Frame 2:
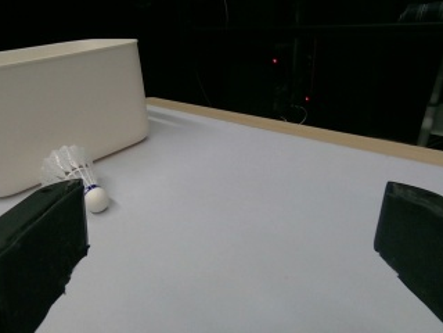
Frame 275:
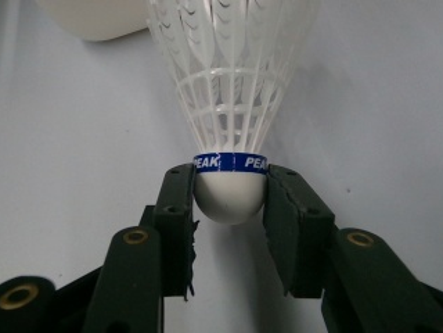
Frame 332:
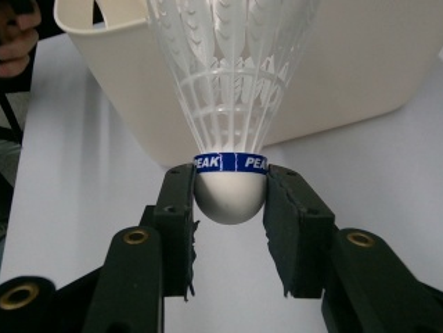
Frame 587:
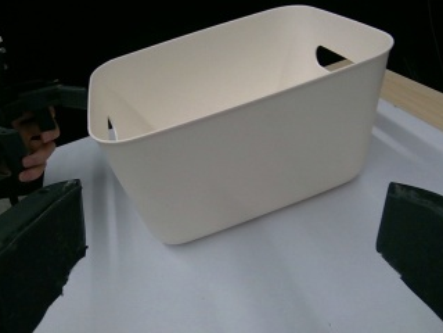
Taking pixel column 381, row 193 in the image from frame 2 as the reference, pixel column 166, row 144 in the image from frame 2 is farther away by 14.2 cm.
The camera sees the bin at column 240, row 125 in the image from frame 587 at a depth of 22.8 cm.
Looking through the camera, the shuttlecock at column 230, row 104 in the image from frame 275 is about 8.2 cm away.
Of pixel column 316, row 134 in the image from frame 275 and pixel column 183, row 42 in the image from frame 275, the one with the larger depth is pixel column 316, row 134 in the image from frame 275.
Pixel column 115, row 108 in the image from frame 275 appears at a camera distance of 15.5 cm.
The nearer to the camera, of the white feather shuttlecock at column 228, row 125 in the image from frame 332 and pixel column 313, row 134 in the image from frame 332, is the white feather shuttlecock at column 228, row 125 in the image from frame 332.
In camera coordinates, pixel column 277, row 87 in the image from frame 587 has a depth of 43.1 cm.
